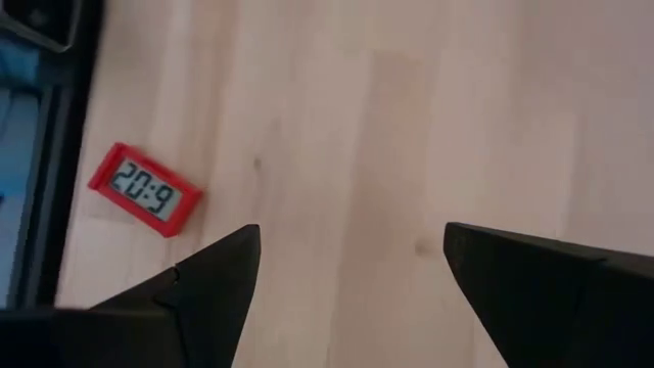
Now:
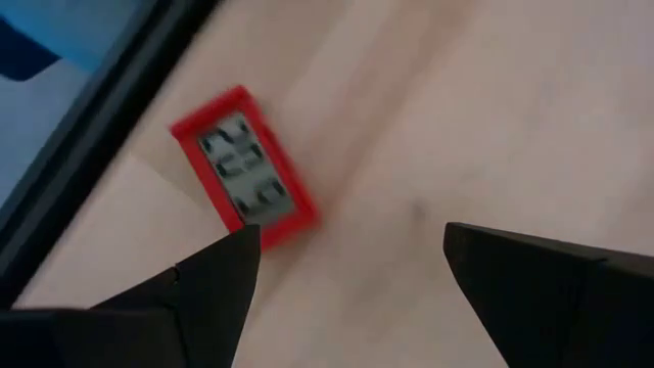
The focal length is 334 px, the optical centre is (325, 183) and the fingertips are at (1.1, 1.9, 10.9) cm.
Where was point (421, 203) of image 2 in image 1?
[256, 157]
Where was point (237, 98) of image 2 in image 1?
[119, 151]
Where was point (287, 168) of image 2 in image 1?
[168, 175]
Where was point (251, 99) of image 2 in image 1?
[128, 147]
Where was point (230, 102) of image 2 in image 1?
[116, 155]
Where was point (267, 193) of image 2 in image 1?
[161, 194]
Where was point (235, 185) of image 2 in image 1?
[142, 199]
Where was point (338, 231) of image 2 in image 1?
[219, 197]
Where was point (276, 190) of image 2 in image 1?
[166, 190]
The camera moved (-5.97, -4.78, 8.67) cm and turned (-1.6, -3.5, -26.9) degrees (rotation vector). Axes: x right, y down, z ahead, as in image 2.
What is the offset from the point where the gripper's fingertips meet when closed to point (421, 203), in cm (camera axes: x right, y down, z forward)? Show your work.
In image 1: (256, 157)
Lens distortion: small
With the camera's turn undone = (256, 157) rotated by (1.6, 3.5, 26.9) degrees = (297, 125)
Disparity in x = 297 − 421 = -124 px
Pixels from centre = 297 − 325 = -28 px
Depth = (focal length × move right − pixels from centre × move ahead) ÷ disparity = (334 × (-5.97) − (-28) × 8.67) ÷ (-124) = (-1993.98 − (-242.76)) ÷ (-124) = -1751.22 ÷ (-124) = 14.1 cm
Right of the camera = (x − centre x) × depth ÷ focal length = (421 − 325) × 14.1 ÷ 334 = 4.1 cm
Down from the camera = (y − centre y) × depth ÷ focal length = (203 − 183) × 14.1 ÷ 334 = 0.8 cm
From the fingertips = (right, down, depth) − fingertips = (4.1, 0.8, 14.1) − (1.1, 1.9, 10.9) = (3.0, -1.1, 3.2) cm
Between the fingers? no
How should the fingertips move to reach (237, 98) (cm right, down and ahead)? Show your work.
In image 1: (119, 151)
Lens distortion: small
With the camera's turn undone = (119, 151) rotated by (1.6, 3.5, 26.9) degrees = (182, 60)
Disparity in x = 182 − 237 = -55 px
Pixels from centre = 182 − 325 = -143 px
Depth = (focal length × move right − pixels from centre × move ahead) ÷ disparity = (334 × (-5.97) − (-143) × 8.67) ÷ (-55) = (-1993.98 − (-1239.81)) ÷ (-55) = -754.17 ÷ (-55) = 13.7 cm
Right of the camera = (x − centre x) × depth ÷ focal length = (237 − 325) × 13.7 ÷ 334 = -3.6 cm
Down from the camera = (y − centre y) × depth ÷ focal length = (98 − 183) × 13.7 ÷ 334 = -3.5 cm
From the fingertips = (right, down, depth) − fingertips = (-3.6, -3.5, 13.7) − (1.1, 1.9, 10.9) = (-4.7, -5.4, 2.8) cm
Between the fingers? no
